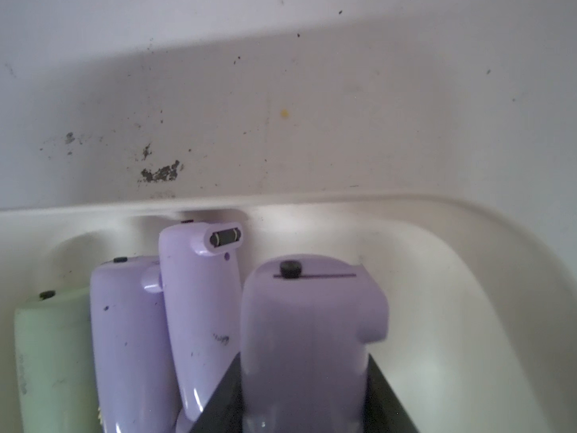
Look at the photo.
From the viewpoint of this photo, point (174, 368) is 14.3cm away.
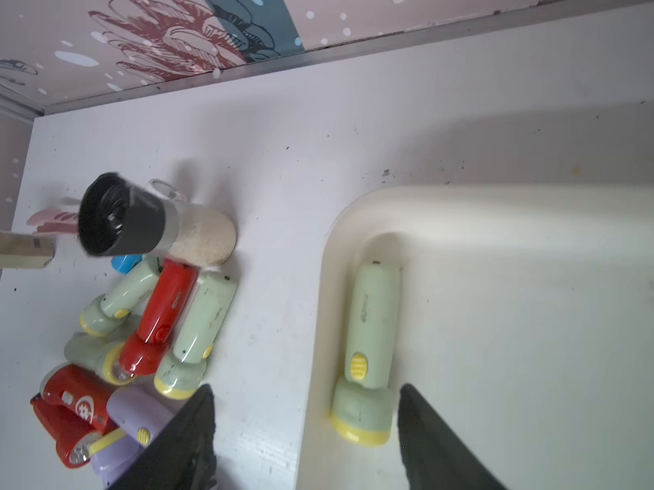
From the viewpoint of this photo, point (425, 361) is 23.1cm away.
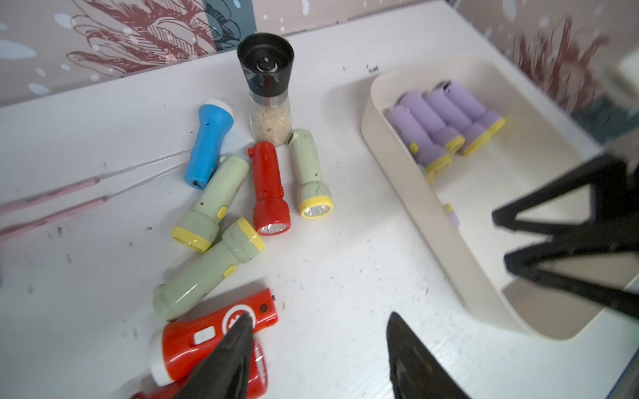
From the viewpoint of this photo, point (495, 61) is 51.9cm away.
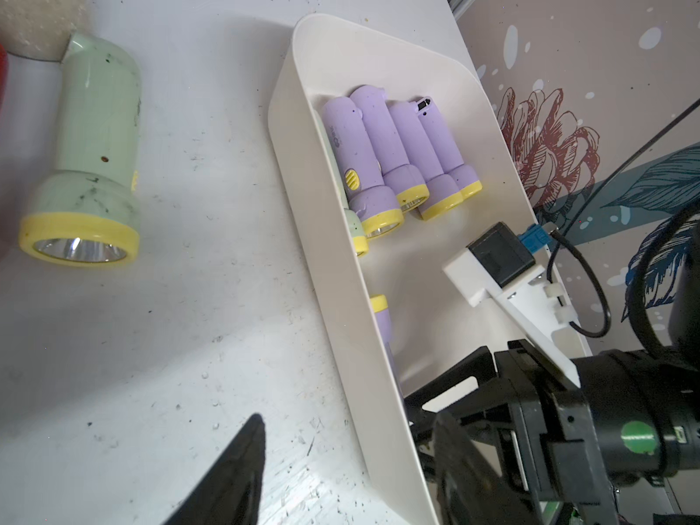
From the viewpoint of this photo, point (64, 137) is 14.7cm away.
